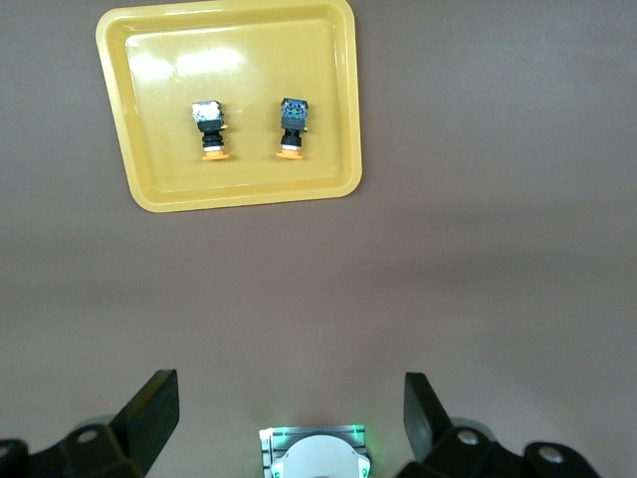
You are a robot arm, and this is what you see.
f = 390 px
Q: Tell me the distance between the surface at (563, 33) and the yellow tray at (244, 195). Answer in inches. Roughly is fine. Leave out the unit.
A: 20
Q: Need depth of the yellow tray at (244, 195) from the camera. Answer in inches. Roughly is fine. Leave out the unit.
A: 22
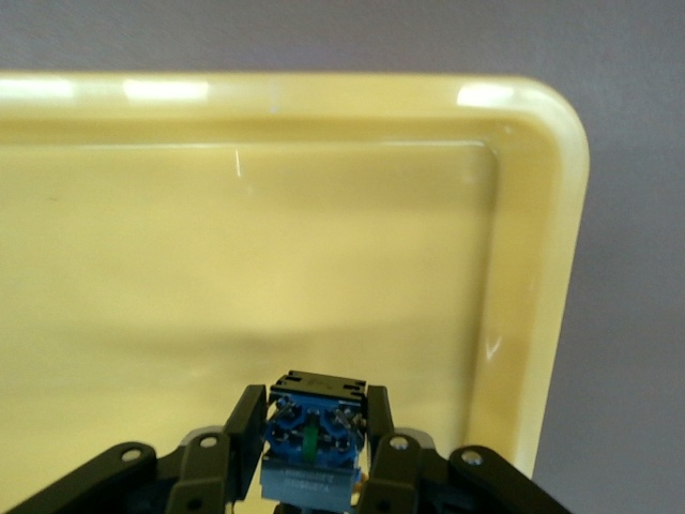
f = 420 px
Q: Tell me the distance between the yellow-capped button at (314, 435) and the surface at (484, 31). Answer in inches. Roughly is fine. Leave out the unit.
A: 7
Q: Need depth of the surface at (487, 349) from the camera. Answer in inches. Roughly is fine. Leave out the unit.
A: 8
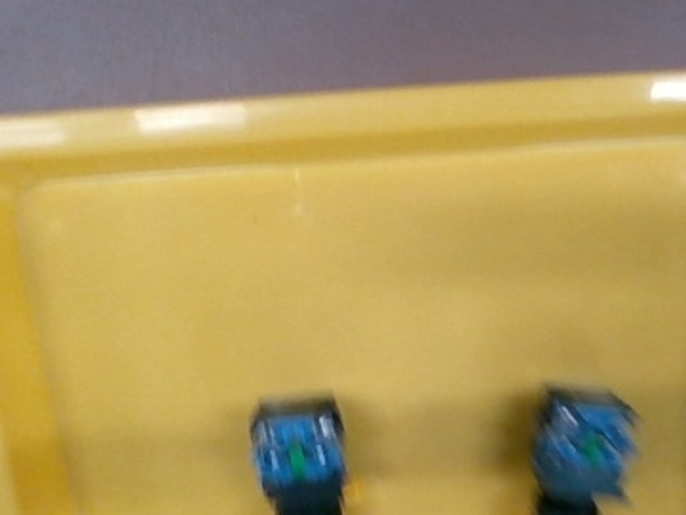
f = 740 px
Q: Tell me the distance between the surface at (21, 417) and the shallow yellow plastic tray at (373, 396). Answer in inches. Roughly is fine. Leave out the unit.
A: 6
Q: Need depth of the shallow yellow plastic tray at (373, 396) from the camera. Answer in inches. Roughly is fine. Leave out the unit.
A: 13
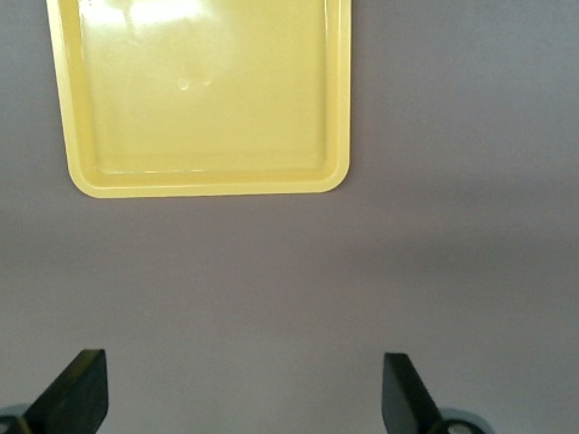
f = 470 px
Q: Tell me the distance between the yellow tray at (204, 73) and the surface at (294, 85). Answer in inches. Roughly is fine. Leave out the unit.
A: 4
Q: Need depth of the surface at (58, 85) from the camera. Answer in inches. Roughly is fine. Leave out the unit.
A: 21
